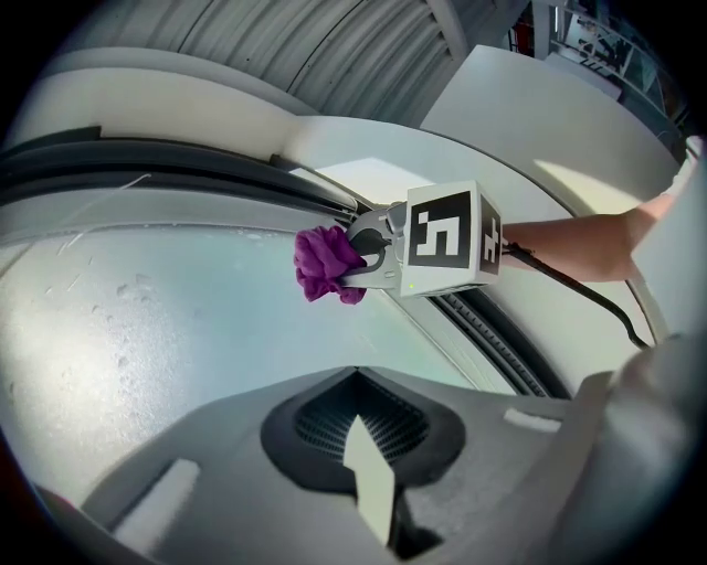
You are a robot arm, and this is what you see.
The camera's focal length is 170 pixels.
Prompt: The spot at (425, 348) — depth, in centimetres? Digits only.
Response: 26.1

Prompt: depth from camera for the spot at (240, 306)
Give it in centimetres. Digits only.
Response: 14.7

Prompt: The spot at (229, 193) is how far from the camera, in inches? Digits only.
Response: 6.9

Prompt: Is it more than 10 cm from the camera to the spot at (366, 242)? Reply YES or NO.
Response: YES

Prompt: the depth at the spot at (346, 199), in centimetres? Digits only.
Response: 36.9

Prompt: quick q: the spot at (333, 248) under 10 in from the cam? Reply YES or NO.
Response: YES

